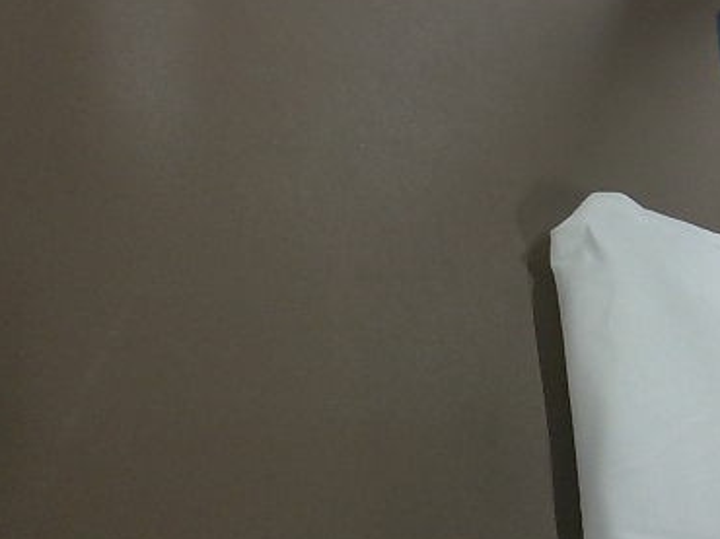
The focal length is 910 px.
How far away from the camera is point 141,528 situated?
0.296 metres

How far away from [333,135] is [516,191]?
89mm

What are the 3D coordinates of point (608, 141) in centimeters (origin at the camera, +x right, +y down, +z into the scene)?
(12.4, -6.4, 44.6)

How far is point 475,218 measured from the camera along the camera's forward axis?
397 mm

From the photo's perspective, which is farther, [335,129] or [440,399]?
[335,129]

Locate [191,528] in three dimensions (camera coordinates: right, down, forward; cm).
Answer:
(-5.5, 8.5, 30.2)

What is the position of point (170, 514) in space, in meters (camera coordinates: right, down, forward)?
(-0.062, 0.080, 0.301)

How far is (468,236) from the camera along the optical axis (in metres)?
0.391

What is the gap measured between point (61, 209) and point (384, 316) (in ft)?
0.420

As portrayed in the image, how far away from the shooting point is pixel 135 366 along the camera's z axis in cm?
31.6

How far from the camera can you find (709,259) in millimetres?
438

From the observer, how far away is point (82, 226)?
0.329m

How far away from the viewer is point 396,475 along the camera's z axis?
1.099 feet

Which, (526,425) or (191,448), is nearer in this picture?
(191,448)

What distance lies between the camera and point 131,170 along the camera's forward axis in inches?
13.57

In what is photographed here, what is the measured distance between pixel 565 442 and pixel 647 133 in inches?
7.03

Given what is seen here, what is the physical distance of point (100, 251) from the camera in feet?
1.074

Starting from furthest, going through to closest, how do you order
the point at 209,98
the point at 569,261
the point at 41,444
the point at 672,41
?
the point at 672,41
the point at 569,261
the point at 209,98
the point at 41,444

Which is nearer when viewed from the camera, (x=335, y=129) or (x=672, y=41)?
(x=335, y=129)

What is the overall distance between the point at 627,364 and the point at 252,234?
173 mm

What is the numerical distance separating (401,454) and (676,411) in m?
0.134

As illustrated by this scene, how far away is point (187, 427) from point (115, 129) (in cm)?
11.8

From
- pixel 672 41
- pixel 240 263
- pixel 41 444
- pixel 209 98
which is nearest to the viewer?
pixel 41 444
